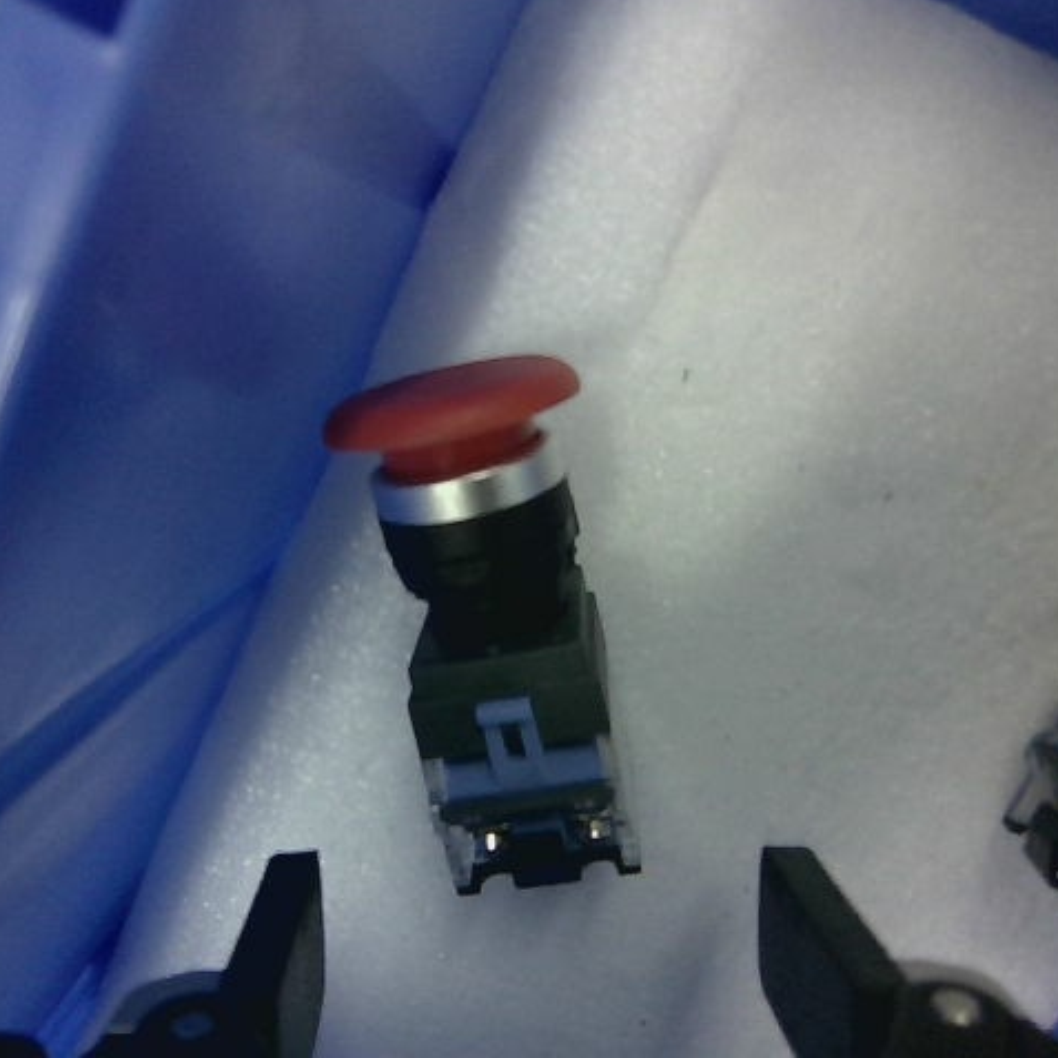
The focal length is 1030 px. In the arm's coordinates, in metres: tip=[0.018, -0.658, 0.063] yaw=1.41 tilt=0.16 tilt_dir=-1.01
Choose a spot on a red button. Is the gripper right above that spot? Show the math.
Red button: at (442, 424)
Going straight down, the gripper lands at: (535, 897)
Offset right in the picture ≈ -0.013 m
Offset up in the picture ≈ 0.075 m
Picture right, in the arm's axes = (cos(yaw), sin(yaw)) = (cos(1.41), sin(1.41)) = (0.160, 0.987)
Picture up, in the arm's axes = (-sin(yaw), cos(yaw)) = (-0.987, 0.160)
Move = offset right × picture right + offset up × picture up = -0.013 × (0.160, 0.987) + 0.075 × (-0.987, 0.160) = (-0.076, -0.001) m
New position = tip + move = (0.018, -0.658) + (-0.076, -0.001) = (-0.058, -0.659) m
Length of the move = √((-0.076)² + (-0.001)²) = 0.076 m
Lined up (within 0.02 m)? 0.076 ≥ 0.02, so no
